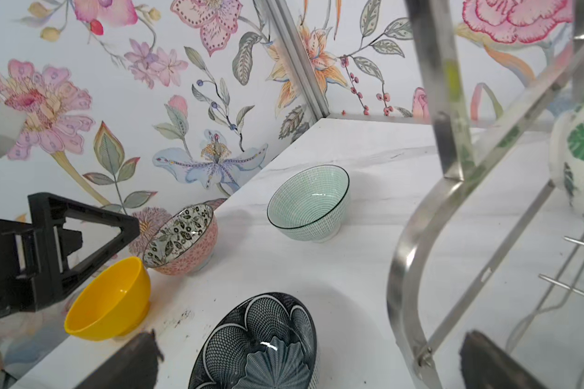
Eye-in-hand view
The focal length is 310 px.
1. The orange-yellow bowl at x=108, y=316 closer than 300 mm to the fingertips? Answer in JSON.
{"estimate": false}
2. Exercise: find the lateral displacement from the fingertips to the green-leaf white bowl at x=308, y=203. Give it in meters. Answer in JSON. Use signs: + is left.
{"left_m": -0.010}
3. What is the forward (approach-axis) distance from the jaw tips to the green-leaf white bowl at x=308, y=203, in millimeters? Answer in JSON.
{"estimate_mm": 315}
